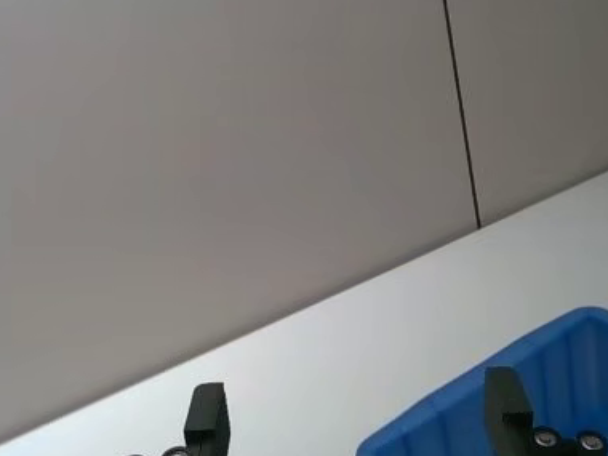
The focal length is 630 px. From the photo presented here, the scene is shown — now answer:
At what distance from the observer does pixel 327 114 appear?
1.803 feet

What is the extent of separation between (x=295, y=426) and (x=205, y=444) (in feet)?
0.95

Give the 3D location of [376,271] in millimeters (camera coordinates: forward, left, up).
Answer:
(621, -71, -41)

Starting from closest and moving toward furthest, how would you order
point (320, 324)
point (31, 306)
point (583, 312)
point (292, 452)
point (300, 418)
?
point (583, 312)
point (292, 452)
point (300, 418)
point (31, 306)
point (320, 324)

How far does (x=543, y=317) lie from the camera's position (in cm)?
49.4

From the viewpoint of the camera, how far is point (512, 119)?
0.64m

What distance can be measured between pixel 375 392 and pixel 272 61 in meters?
0.27

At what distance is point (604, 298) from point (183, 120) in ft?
1.19

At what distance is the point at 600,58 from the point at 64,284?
57.9 cm

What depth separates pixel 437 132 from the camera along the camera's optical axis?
0.60 metres

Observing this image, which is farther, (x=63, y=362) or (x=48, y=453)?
(x=63, y=362)

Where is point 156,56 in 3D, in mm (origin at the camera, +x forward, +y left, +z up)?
(474, 112, 130)

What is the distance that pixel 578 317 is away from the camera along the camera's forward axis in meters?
0.37

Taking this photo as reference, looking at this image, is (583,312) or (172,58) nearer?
(583,312)

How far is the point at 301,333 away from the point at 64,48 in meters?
0.29

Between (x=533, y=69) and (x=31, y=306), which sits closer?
(x=31, y=306)

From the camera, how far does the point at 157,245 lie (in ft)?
1.69

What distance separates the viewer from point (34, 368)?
0.50 meters

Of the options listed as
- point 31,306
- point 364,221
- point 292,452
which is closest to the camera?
point 292,452

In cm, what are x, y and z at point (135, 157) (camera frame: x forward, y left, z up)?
(48.9, 13.0, 5.5)

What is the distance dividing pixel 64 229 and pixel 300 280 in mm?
211

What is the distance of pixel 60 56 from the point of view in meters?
0.45

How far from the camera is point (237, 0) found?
488 millimetres
